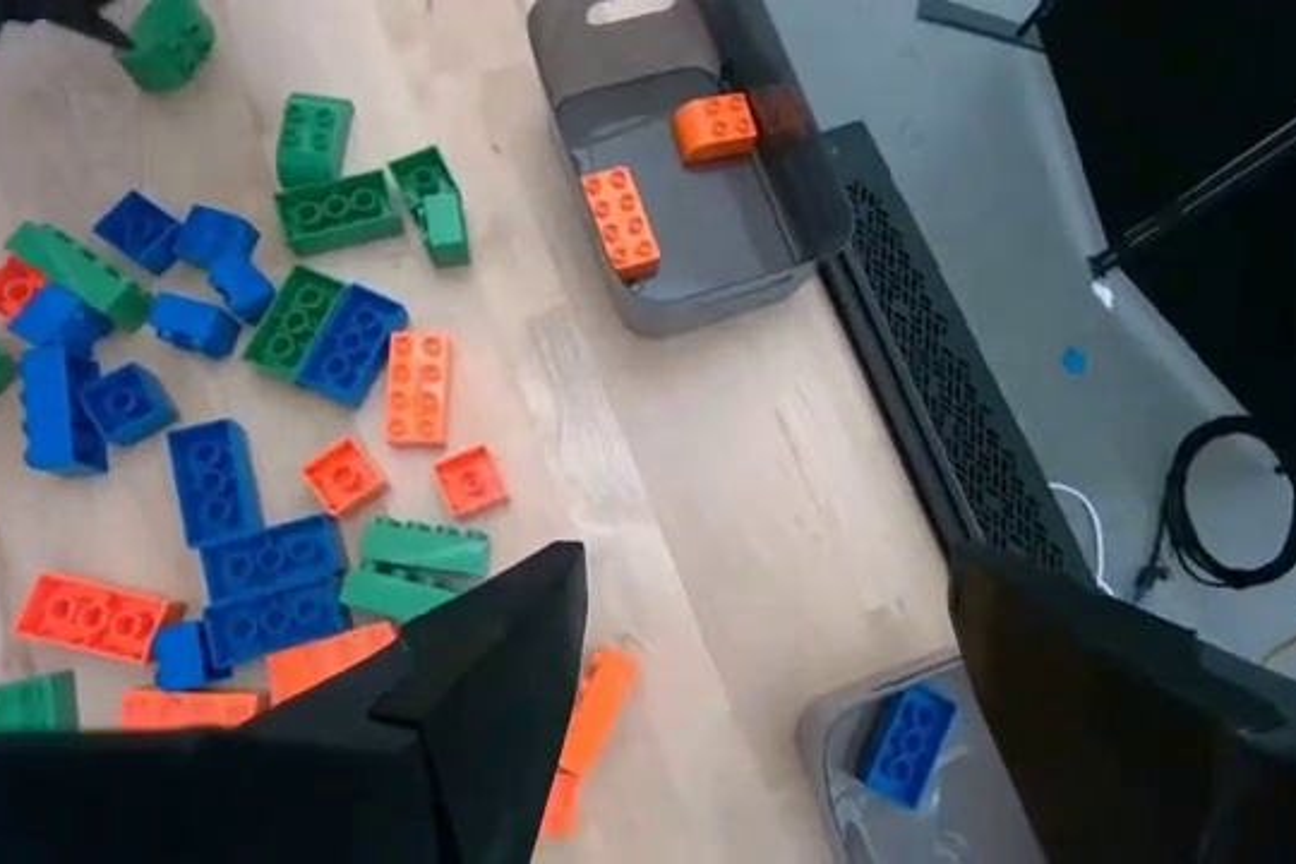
<question>What width must the gripper clear to close on the blue block @ (903, 742) in cm?</question>
<answer>3.8 cm</answer>
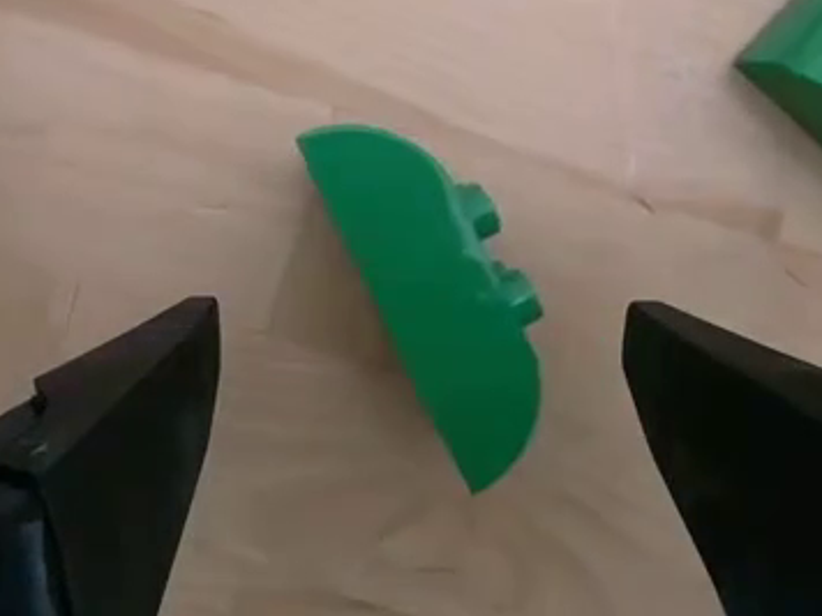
<question>What width must the gripper clear to close on the curved green plastic brick @ (437, 301) in cm?</question>
<answer>2.2 cm</answer>
